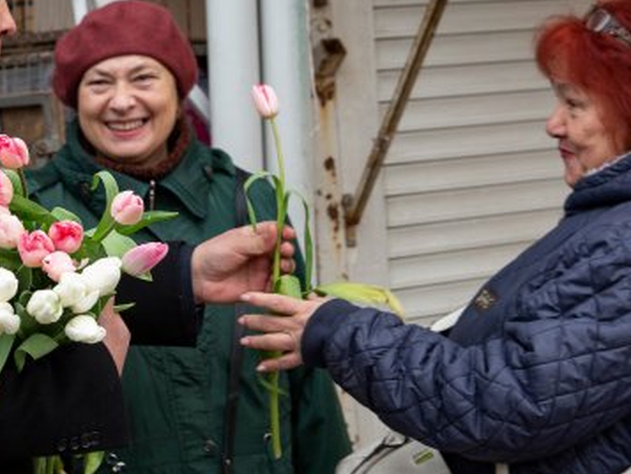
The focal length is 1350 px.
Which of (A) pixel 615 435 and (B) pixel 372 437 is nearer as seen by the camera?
(A) pixel 615 435

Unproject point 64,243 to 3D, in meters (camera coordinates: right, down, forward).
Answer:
(-0.32, 0.01, 1.72)

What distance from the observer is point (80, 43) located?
9.49 ft

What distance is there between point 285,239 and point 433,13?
2.43 feet

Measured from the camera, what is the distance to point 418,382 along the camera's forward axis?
2183mm

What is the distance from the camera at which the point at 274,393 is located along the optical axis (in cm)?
263

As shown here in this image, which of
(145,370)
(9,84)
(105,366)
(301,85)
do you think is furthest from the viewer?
(9,84)

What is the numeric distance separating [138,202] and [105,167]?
3.12 feet

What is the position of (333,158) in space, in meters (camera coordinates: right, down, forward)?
(0.05, -0.20, 3.52)

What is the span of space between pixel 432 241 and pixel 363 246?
228 millimetres

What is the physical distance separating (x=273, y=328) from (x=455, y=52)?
153 centimetres

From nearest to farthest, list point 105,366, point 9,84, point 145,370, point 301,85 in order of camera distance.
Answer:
point 105,366 → point 145,370 → point 301,85 → point 9,84

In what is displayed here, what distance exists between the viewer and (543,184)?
12.7 ft

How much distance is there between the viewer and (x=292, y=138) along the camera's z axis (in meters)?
3.46

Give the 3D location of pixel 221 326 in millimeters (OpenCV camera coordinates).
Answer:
(-190, 181, 2735)

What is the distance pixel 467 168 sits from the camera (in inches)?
147

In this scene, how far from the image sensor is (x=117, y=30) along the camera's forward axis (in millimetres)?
2871

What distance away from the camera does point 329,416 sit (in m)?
2.86

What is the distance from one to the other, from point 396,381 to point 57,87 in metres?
1.17

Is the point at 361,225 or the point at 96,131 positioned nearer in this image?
the point at 96,131

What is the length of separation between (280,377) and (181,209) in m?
0.41

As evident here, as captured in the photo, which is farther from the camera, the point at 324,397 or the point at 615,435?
the point at 324,397

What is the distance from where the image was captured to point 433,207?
3694 millimetres
